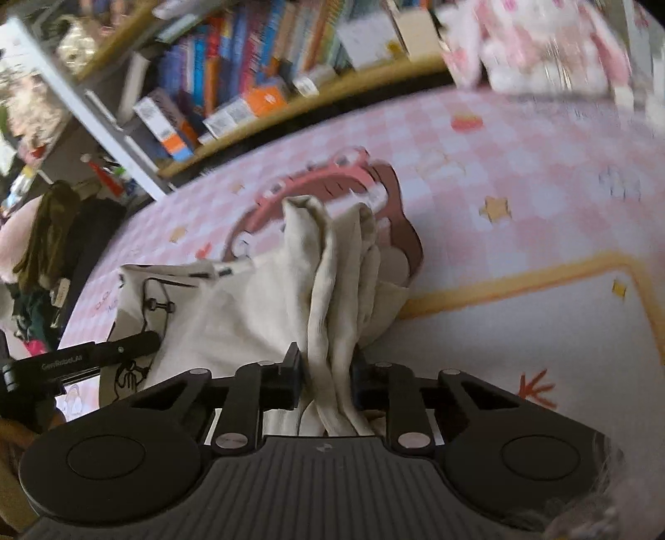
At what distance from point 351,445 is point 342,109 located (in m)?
0.470

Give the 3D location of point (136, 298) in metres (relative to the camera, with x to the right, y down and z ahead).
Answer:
(-0.141, 0.016, 0.207)

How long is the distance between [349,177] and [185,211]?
0.940ft

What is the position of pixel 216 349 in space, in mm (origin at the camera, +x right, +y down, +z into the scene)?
(-67, 46, 188)

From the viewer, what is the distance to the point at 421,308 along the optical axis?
192 mm

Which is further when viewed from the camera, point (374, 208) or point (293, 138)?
point (293, 138)

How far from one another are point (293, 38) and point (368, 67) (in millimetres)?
131

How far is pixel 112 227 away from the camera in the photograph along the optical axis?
0.632 m

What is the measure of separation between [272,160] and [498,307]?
35.3cm

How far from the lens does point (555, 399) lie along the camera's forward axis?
121mm

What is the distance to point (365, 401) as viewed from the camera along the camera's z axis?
0.090 m

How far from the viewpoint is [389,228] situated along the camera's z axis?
24.3 centimetres

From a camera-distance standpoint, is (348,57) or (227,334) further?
(348,57)

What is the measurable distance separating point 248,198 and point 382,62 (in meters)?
0.287

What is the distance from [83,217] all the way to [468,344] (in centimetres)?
82.3

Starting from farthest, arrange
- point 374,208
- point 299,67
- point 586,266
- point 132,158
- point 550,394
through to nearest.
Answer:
point 132,158 > point 299,67 > point 374,208 > point 586,266 > point 550,394

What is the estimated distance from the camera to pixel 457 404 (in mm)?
68

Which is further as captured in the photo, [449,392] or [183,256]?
[183,256]

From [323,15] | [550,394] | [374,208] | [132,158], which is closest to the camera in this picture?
[550,394]

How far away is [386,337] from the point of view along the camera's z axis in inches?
7.53

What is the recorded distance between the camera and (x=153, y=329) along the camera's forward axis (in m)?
0.210

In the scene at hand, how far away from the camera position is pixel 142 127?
51.6cm

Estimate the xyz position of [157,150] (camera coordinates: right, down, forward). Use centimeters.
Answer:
(-35.6, -27.6, 57.0)
